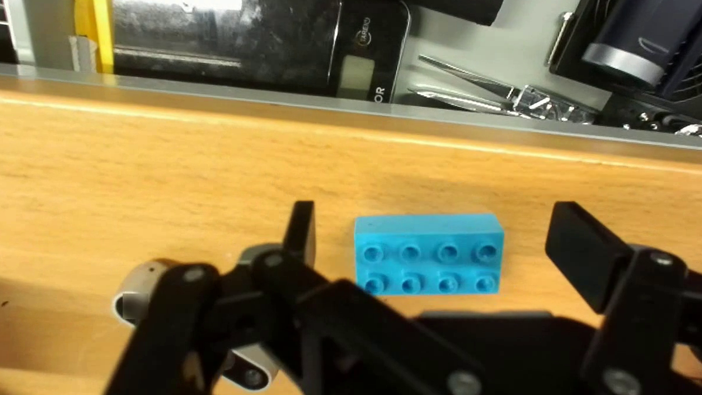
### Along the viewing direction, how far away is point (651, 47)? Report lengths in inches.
Approx. 10.4 in

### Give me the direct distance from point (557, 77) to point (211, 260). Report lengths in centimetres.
Approx. 28.1 cm

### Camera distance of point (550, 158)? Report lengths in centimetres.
Approx. 20.4 cm

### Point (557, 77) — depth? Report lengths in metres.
Approx. 0.327 m

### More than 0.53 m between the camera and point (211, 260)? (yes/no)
No

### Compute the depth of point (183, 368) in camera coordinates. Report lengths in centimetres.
Approx. 7.8 cm

